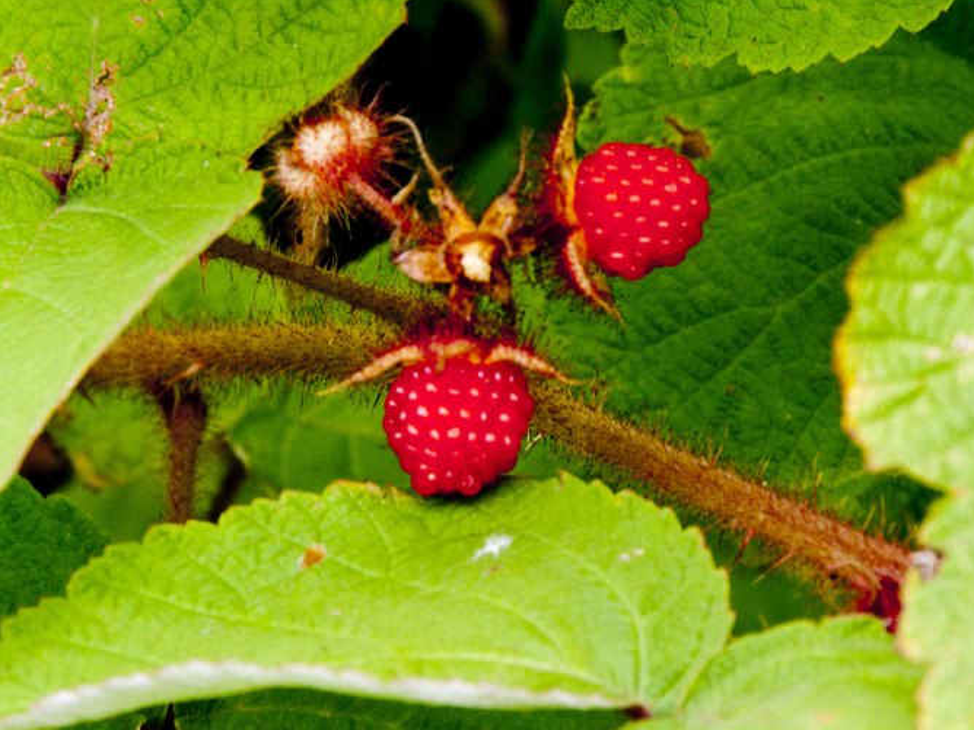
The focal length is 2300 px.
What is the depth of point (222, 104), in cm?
18.4
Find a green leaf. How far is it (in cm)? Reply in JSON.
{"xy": [779, 239], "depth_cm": 21.9}
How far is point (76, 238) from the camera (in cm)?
17.3
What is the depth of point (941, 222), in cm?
14.6
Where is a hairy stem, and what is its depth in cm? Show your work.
Location: (551, 417)
Endpoints: (126, 335), (907, 551)
Size in the image = √((907 − 126)² + (551 − 335)²) = 810 px
Real size ≈ 6.5 cm
Distance from the camera = focal length × real size ÷ size in the image = 2300 × 6.5 ÷ 810 = 18.5 cm
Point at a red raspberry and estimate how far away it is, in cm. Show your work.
Location: (457, 423)
Endpoints: (395, 453), (528, 388)
Size in the image = √((528 − 395)² + (453 − 388)²) = 148 px
Real size ≈ 1.1 cm
Distance from the camera = focal length × real size ÷ size in the image = 2300 × 1.1 ÷ 148 = 17.1 cm
